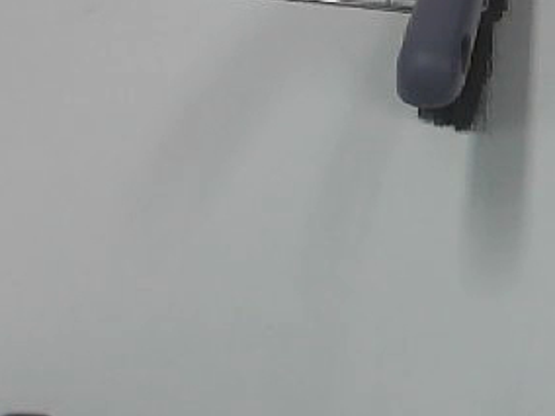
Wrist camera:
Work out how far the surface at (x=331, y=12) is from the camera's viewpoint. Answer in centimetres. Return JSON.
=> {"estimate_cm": 65.7}
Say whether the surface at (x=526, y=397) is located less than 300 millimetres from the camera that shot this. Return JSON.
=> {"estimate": false}
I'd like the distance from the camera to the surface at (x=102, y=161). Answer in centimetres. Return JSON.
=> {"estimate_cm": 55.2}
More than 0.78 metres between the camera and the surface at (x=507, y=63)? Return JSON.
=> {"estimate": false}
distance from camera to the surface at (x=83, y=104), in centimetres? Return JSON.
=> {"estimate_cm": 58.9}
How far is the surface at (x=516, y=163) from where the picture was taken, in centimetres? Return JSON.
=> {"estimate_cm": 54.1}
